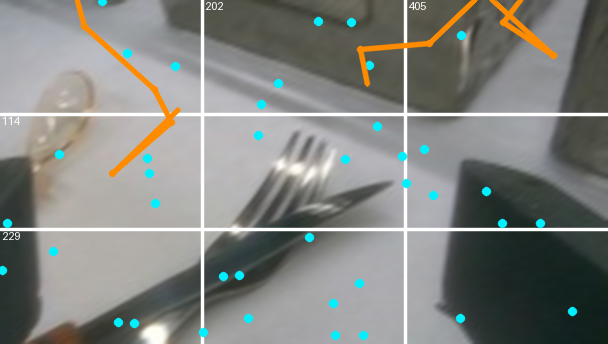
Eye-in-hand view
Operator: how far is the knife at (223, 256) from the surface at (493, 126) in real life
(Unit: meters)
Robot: Straight-line distance, the surface at (493, 126) to the knife at (223, 256): 0.111m.
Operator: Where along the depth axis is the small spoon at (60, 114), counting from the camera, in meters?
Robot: The z-distance from the camera to the small spoon at (60, 114) is 0.268m.
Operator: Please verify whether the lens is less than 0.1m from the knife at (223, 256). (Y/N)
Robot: N
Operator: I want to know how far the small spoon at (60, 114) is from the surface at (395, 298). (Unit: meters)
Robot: Going straight from the small spoon at (60, 114) to the surface at (395, 298) covers 0.161m.
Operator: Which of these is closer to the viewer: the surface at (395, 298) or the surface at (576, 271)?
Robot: Between the surface at (576, 271) and the surface at (395, 298), the nearer to the camera turns out to be the surface at (576, 271).
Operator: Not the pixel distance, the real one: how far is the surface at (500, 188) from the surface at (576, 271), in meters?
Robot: The 3D distance between the surface at (500, 188) and the surface at (576, 271) comes to 0.017m.
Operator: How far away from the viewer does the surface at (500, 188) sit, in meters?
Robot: The distance between the lens and the surface at (500, 188) is 0.093m.
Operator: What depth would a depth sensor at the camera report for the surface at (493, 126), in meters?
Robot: In this image, the depth of the surface at (493, 126) is roughly 0.248m.
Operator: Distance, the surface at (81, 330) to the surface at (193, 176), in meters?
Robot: Measured in 3D, the distance from the surface at (81, 330) to the surface at (193, 176) is 0.075m.
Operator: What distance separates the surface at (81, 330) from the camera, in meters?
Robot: The camera sees the surface at (81, 330) at a depth of 0.186m.
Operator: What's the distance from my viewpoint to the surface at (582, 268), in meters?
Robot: The distance between the lens and the surface at (582, 268) is 0.078m.
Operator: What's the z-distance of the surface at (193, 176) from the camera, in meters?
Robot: The camera depth at the surface at (193, 176) is 0.239m.
